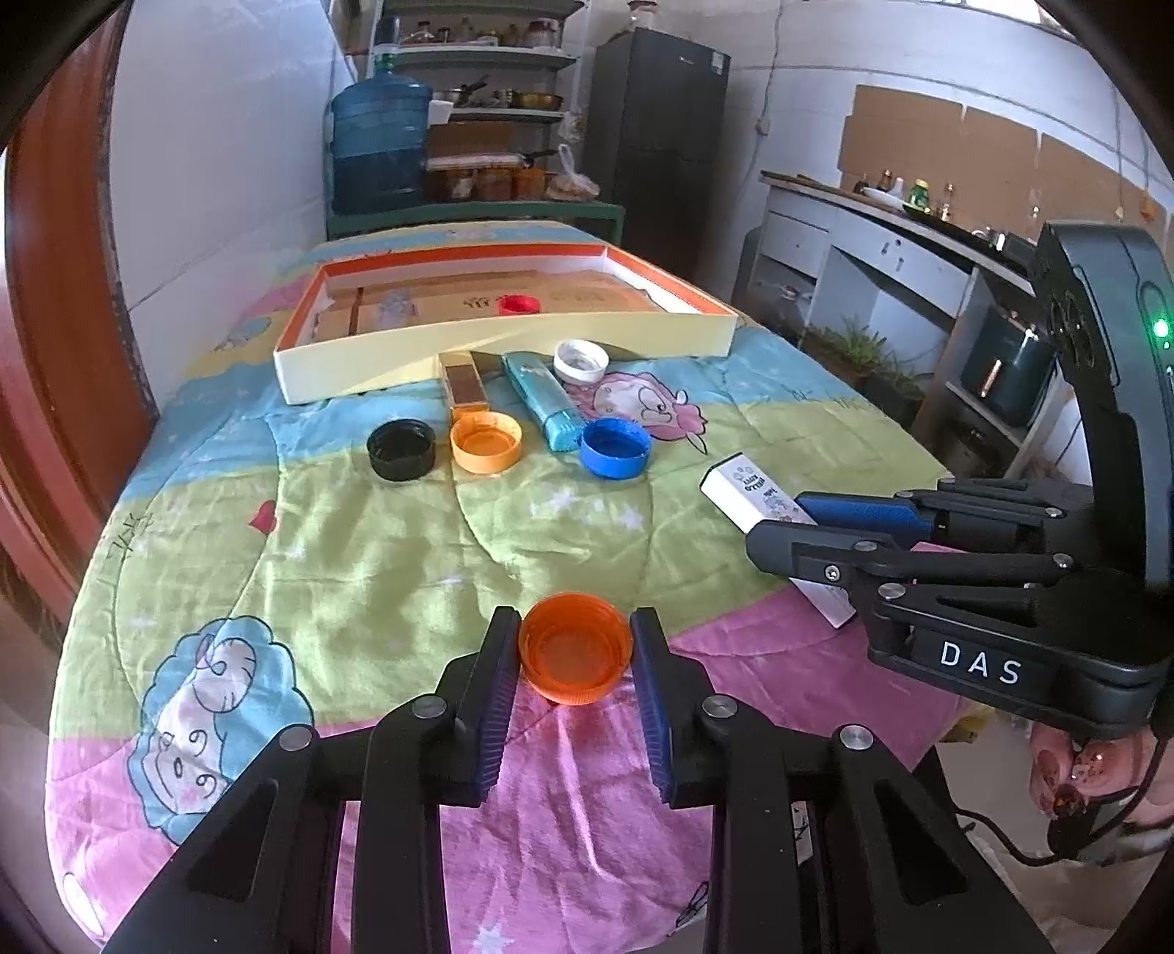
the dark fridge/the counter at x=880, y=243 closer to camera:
the counter
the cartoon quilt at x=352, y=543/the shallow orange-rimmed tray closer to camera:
the cartoon quilt
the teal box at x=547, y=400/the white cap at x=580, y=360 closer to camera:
the teal box
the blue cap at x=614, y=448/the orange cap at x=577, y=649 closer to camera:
the orange cap
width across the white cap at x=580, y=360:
32 millimetres
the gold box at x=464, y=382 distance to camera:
211 millimetres
